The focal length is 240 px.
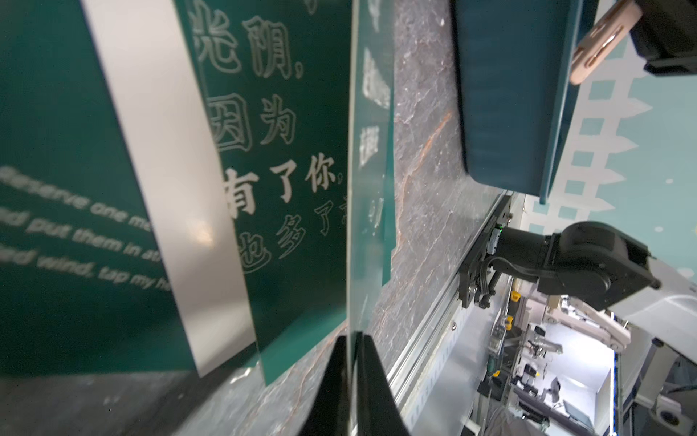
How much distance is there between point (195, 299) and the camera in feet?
0.241

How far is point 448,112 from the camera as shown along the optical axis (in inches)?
7.23

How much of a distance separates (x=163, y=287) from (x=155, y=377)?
26mm

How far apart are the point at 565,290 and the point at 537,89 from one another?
24.3 cm

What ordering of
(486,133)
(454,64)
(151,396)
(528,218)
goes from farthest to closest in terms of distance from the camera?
1. (528,218)
2. (486,133)
3. (454,64)
4. (151,396)

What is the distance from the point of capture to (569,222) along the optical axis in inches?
21.70

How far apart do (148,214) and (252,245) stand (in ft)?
0.098

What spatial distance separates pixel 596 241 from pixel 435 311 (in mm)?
194

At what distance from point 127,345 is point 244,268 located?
0.033m

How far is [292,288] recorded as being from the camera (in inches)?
3.96

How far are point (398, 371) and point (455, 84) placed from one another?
0.223 m

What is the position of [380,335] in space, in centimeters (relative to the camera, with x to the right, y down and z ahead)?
(2.0, 8.1, 16.9)

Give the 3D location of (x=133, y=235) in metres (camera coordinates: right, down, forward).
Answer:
(-0.054, 0.005, 0.060)

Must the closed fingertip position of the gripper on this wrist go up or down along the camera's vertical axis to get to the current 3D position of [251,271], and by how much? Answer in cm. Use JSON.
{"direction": "up", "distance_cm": 3.1}

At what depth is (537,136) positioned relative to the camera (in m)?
0.173

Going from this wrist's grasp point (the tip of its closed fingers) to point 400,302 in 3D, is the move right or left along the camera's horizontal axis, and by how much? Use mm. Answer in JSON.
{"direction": "right", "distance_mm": 36}

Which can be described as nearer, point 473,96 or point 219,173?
point 219,173

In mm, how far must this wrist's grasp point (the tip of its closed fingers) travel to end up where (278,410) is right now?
49

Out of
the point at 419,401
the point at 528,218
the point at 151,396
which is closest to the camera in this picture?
the point at 151,396

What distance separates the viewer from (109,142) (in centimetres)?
5.4

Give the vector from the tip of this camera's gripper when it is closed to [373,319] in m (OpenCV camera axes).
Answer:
(0.014, 0.015, 0.062)

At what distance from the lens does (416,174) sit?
16.5 centimetres

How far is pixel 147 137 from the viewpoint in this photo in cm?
5.8

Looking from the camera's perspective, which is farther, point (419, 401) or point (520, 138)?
point (419, 401)

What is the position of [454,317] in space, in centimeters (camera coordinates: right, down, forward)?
(12.9, 12.5, 30.7)

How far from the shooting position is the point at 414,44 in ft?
0.438

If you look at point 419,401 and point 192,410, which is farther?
point 419,401
